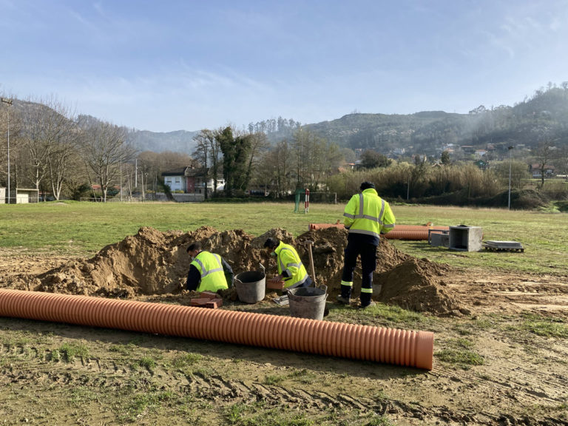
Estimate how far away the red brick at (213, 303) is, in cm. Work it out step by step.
Opposite edges: (203, 303), (222, 303)
Real span ~ 27.9 cm
Apparent span = 222 - 203 = 19 px
Focal length ~ 380 px
Distance = focal length * real span / apparent span = 380 * 27.9 / 19 = 558.0 cm
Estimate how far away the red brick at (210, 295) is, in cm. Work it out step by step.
Opposite edges: (198, 293), (219, 296)
Real span ~ 34.6 cm
Apparent span = sqrt((219 - 198)**2 + (296 - 293)**2) = 21 px
Distance = focal length * real span / apparent span = 380 * 34.6 / 21 = 626.1 cm
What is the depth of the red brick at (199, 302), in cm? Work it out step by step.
Opposite edges: (189, 301), (213, 302)
Real span ~ 36.1 cm
Apparent span = sqrt((213 - 189)**2 + (302 - 301)**2) = 24 px
Distance = focal length * real span / apparent span = 380 * 36.1 / 24 = 571.6 cm
